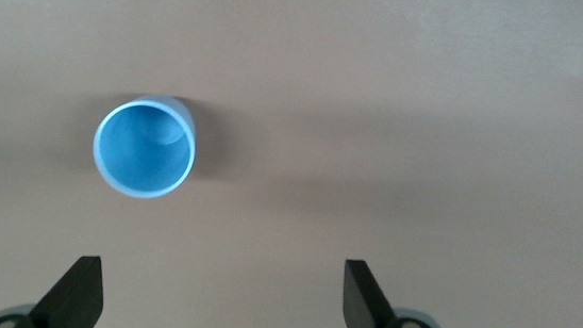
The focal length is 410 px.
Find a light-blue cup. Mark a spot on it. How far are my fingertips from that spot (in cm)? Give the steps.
Where the fingertips would meet: pixel (226, 267), depth ≈ 16.4 cm
Light-blue cup: pixel (143, 145), depth ≈ 41.8 cm
Forward = object depth − fingertip depth = 41.8 − 16.4 = 25.4 cm
Right of the fingertips ≈ -10.2 cm
Down from the fingertips ≈ -3.2 cm
Distance = √(forward² + right² + down²) = √(25.4² + (-10.2)² + (-3.2)²) = 27.6 cm
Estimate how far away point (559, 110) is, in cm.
44.8
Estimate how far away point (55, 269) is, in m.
0.453
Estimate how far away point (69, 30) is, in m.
0.400
